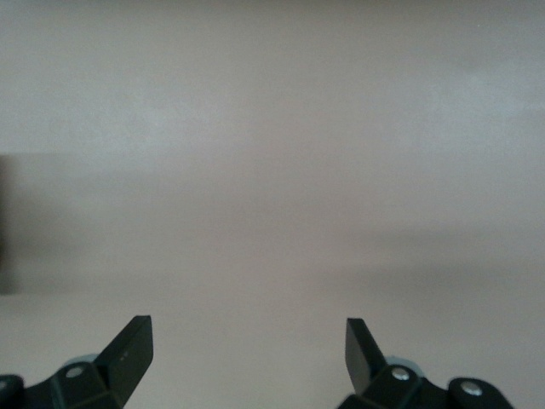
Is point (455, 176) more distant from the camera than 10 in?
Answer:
yes
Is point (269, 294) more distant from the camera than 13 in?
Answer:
yes
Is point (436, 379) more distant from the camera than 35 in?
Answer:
no
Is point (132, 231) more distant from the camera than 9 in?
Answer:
yes
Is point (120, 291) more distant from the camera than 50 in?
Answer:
no
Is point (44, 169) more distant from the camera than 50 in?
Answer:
no
